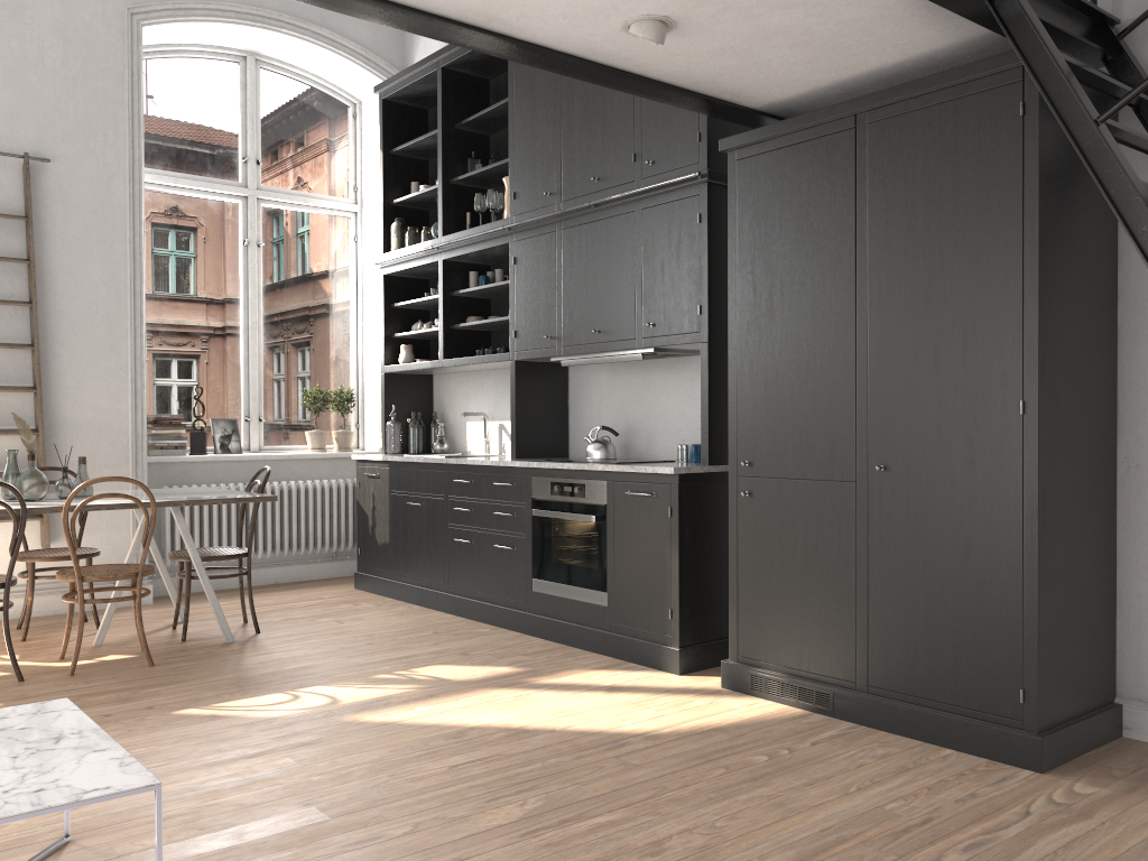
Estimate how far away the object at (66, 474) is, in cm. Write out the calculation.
Endpoints: (55, 444), (64, 499)
Actual span ≈ 28.8 cm
Span in the image = √((64 - 55)² + (499 - 444)²) = 56 px
Focal length ≈ 990 px
Distance = focal length × actual span / span in the image = 990 × 28.8 / 56 = 509.1 cm
